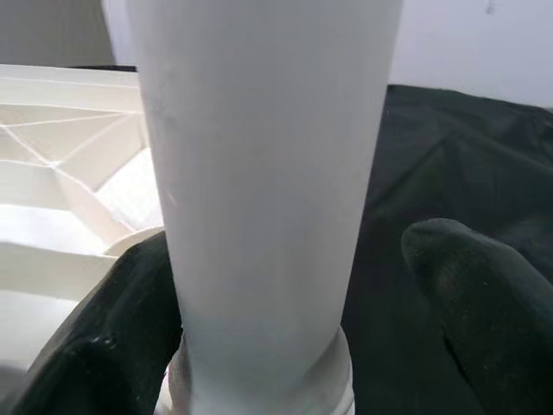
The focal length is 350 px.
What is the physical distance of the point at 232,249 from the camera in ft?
0.185

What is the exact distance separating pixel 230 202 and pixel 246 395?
0.142ft

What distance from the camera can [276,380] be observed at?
2.71 inches

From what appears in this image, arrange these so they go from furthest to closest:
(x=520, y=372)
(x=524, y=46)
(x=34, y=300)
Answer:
(x=524, y=46) → (x=34, y=300) → (x=520, y=372)

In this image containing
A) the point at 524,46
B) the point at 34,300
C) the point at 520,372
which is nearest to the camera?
the point at 520,372

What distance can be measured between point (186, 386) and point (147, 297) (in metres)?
0.028

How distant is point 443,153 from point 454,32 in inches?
7.48

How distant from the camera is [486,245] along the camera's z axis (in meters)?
0.074

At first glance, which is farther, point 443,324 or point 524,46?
point 524,46

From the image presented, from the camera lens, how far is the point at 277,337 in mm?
63

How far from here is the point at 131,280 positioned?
66 mm

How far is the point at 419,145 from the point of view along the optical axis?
0.343 m

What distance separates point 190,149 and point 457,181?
0.286m

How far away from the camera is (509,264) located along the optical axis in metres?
0.069

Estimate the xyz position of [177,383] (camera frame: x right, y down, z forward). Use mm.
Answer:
(-23, 42, 80)

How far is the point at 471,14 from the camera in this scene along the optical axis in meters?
0.406

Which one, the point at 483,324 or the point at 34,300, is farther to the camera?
the point at 34,300

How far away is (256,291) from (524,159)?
0.351 metres

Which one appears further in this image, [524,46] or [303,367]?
[524,46]

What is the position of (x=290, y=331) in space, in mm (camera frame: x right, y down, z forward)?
(2, 23, 63)

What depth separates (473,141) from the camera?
349 millimetres

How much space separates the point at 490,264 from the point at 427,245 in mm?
15

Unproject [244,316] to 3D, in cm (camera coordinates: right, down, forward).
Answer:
(-0.6, 2.0, 6.1)
